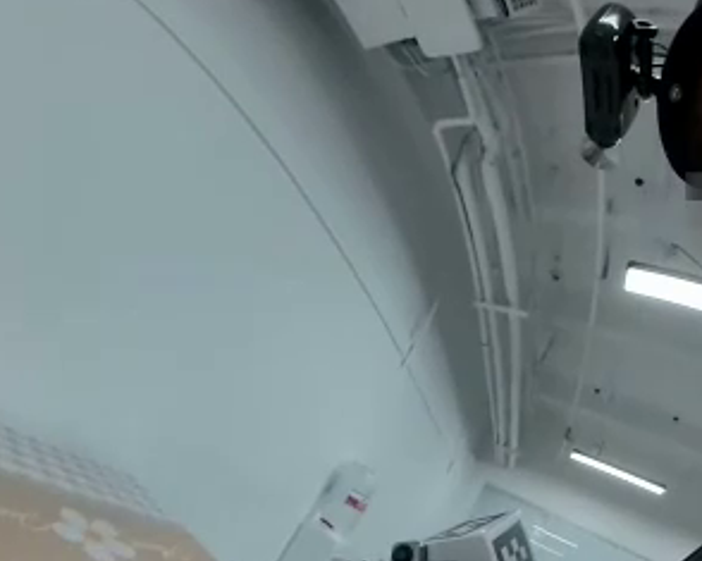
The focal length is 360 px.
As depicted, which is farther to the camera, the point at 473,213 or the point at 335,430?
the point at 473,213

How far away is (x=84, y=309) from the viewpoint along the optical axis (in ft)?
2.947

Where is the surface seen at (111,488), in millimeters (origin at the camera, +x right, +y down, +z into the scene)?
(-630, 542, 711)

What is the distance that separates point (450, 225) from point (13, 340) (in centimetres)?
296.5

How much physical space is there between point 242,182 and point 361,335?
1.100 m

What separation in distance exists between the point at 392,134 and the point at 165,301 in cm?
177.0

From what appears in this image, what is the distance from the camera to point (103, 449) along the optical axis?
2.947 feet

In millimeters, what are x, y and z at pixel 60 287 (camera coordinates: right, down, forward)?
(-810, -37, 842)

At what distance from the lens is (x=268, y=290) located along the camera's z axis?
1.533 metres

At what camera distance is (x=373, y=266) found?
7.194 ft

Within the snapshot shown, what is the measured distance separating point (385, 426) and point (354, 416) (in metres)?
0.445

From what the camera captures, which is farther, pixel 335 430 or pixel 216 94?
pixel 335 430

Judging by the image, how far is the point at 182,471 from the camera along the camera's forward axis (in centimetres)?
116.2

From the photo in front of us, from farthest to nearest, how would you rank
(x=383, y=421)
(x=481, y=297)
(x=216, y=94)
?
(x=481, y=297) > (x=383, y=421) > (x=216, y=94)

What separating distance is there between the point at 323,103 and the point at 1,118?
1.391 m

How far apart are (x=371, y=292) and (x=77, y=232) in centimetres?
158.7

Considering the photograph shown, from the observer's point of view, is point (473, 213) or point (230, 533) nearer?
point (230, 533)

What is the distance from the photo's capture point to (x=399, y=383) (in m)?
2.580

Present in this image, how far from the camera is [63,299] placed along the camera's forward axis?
84.5 cm

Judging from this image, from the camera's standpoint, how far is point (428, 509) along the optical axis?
355.6cm

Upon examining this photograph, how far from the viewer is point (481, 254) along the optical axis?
2.422 meters

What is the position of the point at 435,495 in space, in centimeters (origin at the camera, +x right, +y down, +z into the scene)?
(107.8, 224.0, 366.7)

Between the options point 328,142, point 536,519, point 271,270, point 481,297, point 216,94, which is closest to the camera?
point 216,94
